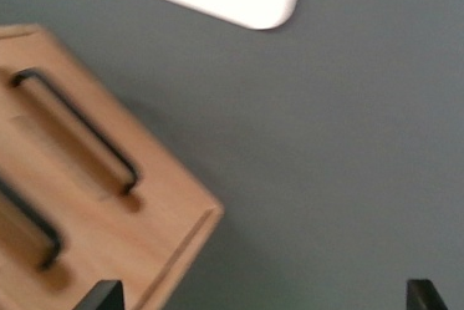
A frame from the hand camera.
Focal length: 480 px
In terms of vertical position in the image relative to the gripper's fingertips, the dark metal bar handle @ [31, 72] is further up.
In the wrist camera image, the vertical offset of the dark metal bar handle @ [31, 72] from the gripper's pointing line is 6 cm up.
